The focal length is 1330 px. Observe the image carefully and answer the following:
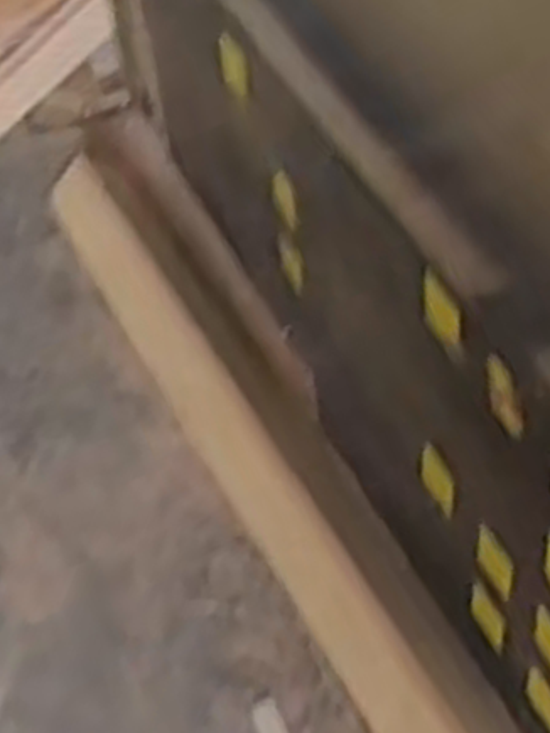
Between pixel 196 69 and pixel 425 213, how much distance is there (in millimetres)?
984

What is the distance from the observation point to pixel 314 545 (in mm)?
1687

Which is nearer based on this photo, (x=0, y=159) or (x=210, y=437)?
(x=210, y=437)

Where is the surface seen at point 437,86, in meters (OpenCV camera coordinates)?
(0.143, -0.245, 1.168)

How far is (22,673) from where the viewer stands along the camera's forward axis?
5.471ft

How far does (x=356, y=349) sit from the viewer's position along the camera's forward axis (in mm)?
1571

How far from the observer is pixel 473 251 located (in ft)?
3.202

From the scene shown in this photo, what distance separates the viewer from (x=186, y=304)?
1.962 meters

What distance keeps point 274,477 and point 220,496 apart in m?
0.143

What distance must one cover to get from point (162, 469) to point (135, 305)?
0.262 metres

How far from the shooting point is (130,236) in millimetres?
2038

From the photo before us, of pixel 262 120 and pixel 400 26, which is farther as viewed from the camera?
pixel 262 120

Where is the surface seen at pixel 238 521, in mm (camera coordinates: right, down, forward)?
(-49, 214, 1837)

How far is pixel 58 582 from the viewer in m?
1.786

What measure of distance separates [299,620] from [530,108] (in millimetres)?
809

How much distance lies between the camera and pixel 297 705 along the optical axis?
1613 millimetres

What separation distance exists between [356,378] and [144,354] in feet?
1.482

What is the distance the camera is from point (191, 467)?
6.194 ft

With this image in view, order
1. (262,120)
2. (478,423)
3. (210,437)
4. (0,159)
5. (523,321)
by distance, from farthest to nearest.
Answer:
(0,159) → (210,437) → (262,120) → (478,423) → (523,321)

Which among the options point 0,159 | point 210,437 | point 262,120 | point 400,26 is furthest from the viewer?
point 0,159

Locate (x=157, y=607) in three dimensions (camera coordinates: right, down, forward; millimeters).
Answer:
(-146, 302, 1670)

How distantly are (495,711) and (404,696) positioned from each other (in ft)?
0.359

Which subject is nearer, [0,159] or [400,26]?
[400,26]
